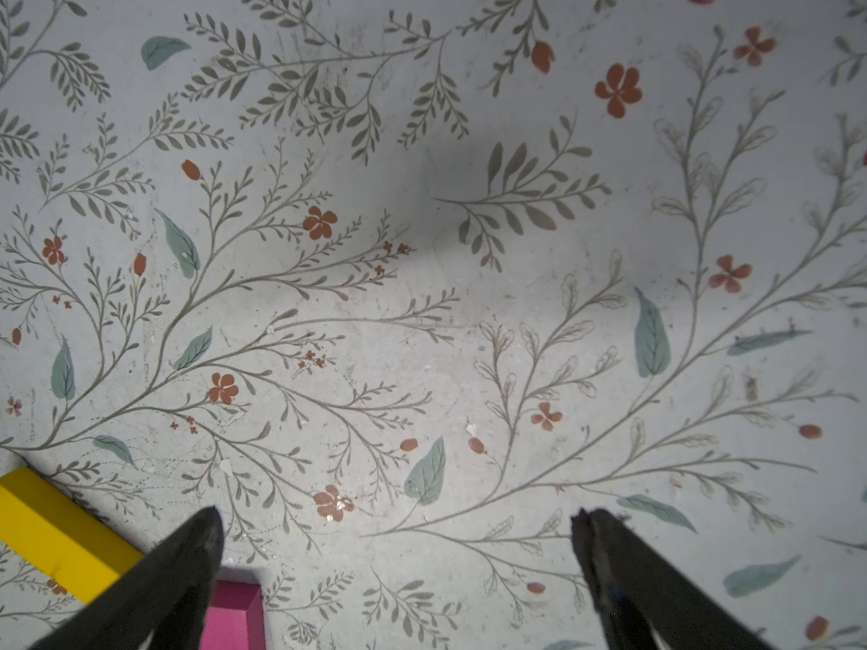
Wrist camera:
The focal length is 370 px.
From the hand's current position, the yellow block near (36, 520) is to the left.
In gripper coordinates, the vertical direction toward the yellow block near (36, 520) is down.
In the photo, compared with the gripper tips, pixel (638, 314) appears higher.
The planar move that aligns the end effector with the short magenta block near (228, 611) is 89 mm to the left and 113 mm down.
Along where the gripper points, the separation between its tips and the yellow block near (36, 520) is 61 mm.
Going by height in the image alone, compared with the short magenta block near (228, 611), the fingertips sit higher.
